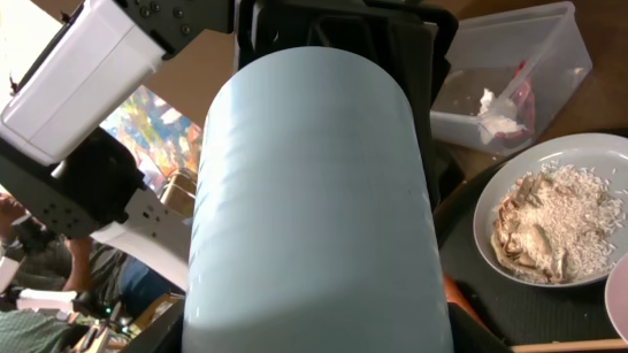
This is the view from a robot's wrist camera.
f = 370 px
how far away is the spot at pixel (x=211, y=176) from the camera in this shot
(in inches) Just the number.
4
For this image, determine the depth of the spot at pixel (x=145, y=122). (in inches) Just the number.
101
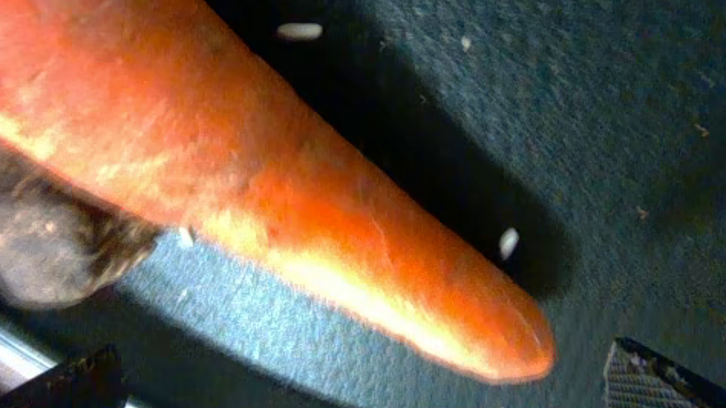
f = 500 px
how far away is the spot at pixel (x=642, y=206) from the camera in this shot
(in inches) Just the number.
4
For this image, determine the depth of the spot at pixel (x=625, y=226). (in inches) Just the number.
4
